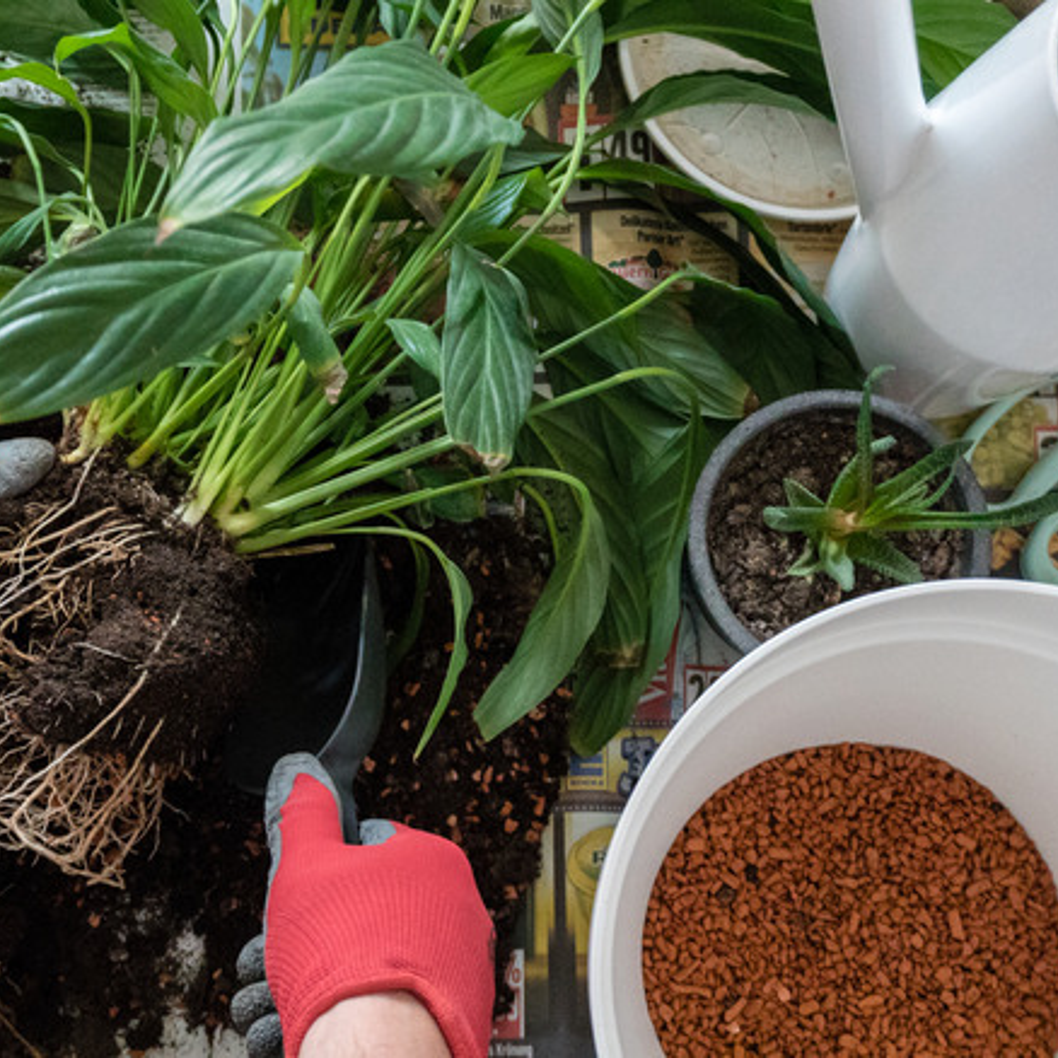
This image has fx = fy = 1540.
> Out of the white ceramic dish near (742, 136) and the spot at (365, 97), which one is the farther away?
the white ceramic dish near (742, 136)
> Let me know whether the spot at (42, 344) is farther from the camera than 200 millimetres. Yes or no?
yes
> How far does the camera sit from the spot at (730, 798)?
66.9 centimetres
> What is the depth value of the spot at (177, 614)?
57.4 centimetres
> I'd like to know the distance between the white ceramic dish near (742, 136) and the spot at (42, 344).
38.1 centimetres
